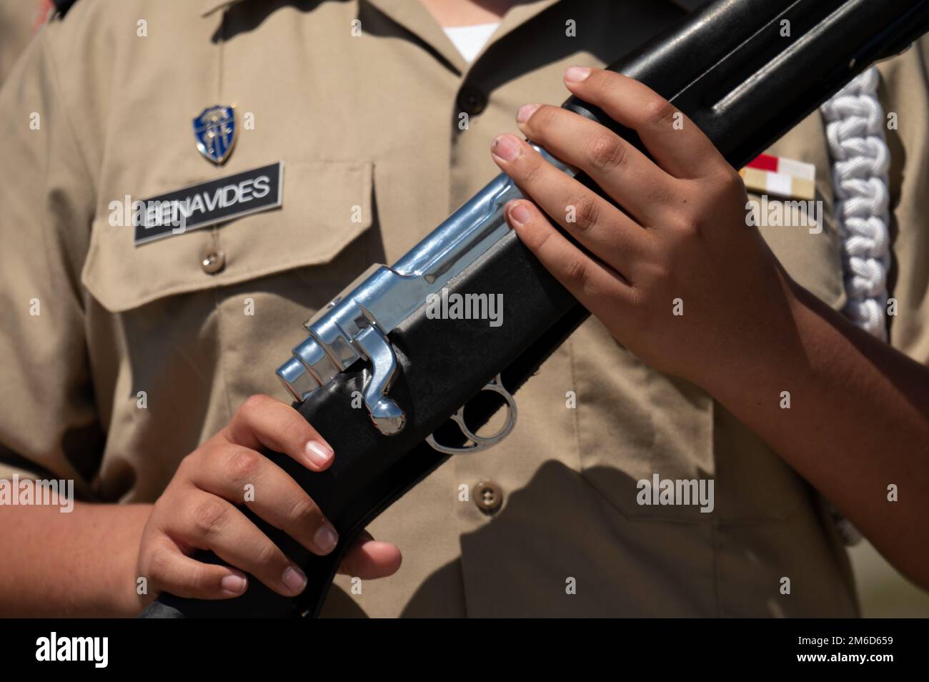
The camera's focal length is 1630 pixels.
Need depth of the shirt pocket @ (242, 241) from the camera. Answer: 76.8 centimetres.
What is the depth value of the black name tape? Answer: 77.4 centimetres.
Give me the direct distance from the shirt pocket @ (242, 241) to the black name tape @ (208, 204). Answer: 2.6 centimetres.
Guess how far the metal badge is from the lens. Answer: 78.1 centimetres.
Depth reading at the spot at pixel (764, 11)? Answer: 68.3 centimetres.
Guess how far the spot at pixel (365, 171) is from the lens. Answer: 75.8 centimetres.
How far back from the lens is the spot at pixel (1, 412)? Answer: 78.7 centimetres.
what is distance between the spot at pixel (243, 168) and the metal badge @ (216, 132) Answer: 2.4 centimetres.
